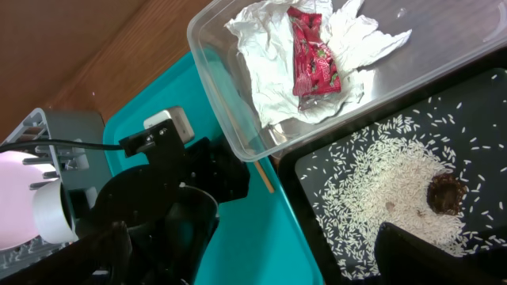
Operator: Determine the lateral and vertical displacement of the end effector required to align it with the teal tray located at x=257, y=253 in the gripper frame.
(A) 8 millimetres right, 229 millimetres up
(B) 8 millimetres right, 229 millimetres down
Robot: B
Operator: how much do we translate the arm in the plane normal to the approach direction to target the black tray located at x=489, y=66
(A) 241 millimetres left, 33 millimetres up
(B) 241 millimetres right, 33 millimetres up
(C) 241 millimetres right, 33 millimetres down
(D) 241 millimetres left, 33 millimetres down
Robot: B
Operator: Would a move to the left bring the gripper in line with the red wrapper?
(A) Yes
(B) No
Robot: B
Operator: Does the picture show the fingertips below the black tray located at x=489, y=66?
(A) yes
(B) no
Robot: A
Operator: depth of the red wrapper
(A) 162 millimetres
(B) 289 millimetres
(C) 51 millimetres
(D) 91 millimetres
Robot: B
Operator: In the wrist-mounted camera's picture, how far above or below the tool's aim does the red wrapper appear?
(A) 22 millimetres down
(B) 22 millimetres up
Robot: B
